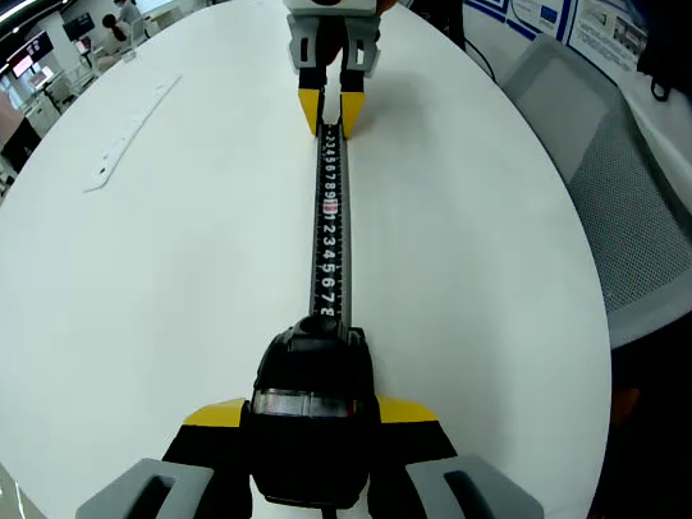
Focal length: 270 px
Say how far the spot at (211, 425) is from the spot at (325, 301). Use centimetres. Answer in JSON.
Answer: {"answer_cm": 11.1}
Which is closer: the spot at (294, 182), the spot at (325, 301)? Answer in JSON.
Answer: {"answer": "spot at (325, 301)"}
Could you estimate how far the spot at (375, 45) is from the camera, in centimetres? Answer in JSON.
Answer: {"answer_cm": 19.4}
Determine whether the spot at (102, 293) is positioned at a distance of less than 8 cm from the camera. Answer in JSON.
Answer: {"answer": false}
